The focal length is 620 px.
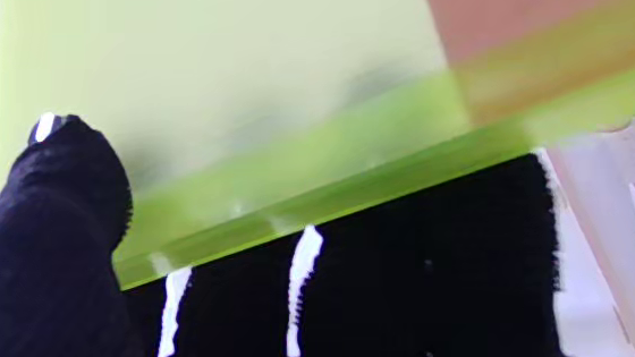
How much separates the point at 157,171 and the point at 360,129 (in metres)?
0.045

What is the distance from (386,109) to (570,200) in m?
0.580

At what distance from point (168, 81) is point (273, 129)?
0.104 feet

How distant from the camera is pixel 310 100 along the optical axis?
4.89 inches

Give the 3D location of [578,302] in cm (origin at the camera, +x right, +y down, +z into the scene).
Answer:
(22.9, 11.2, 62.2)

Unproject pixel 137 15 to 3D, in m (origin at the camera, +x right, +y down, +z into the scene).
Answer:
(-0.045, -0.041, 0.149)

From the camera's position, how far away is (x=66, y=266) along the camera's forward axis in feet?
0.250

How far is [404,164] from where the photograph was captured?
0.374 ft

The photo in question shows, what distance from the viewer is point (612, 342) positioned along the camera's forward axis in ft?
1.997

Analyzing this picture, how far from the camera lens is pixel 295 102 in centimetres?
12.5

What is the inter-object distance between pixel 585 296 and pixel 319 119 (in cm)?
56.7

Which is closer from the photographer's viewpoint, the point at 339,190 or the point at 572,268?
the point at 339,190

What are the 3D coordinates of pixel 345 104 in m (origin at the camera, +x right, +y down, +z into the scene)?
(0.005, -0.014, 0.121)

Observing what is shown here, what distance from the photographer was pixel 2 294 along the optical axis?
2.75 inches

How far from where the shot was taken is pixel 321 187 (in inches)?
4.56

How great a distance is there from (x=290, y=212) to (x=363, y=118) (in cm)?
2.2

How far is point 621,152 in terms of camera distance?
26.14 inches

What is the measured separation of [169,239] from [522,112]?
68 millimetres

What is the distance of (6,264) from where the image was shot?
0.238 feet
